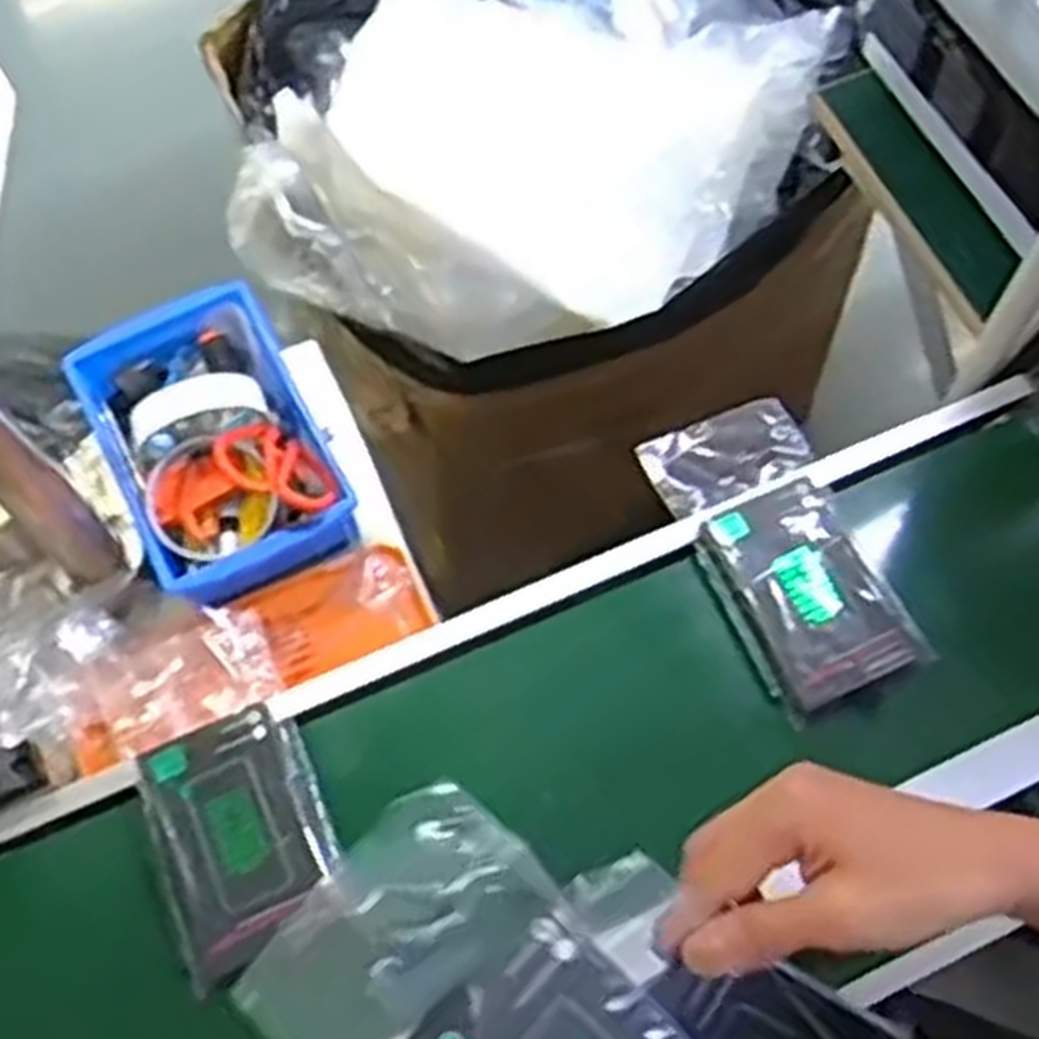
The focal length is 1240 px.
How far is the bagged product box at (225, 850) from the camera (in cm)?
70.1
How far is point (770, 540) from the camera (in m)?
0.762
